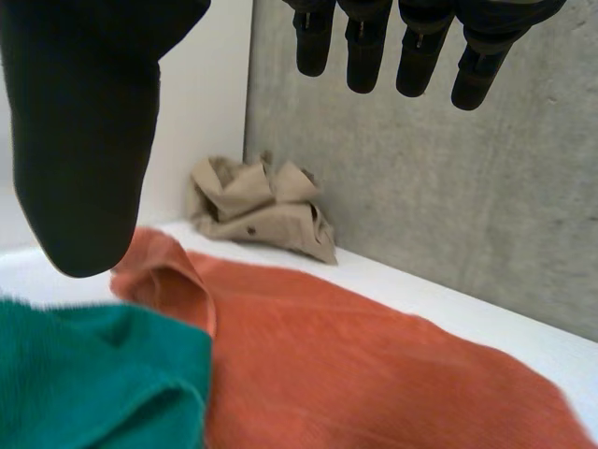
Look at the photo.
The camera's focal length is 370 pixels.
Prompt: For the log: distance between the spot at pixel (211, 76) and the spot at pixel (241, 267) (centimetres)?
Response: Around 44 centimeters

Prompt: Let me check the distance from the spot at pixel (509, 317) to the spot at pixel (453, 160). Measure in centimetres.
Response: Around 26 centimeters

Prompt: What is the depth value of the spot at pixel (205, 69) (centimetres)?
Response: Around 76 centimeters

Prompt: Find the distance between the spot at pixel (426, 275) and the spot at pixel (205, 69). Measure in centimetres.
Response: Around 60 centimeters

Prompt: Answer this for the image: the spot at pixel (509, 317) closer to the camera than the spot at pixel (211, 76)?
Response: Yes

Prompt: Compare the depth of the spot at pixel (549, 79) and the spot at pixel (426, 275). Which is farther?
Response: The spot at pixel (426, 275)

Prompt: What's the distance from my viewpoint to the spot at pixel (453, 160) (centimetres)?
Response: Around 60 centimeters

